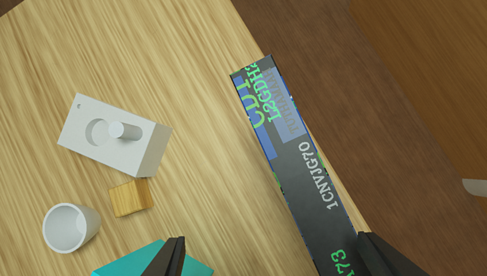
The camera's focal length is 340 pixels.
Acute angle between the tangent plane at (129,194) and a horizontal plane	0 deg
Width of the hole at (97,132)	2.7 cm
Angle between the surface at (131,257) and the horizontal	90 deg
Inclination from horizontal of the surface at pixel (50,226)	80 deg
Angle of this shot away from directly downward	12 deg
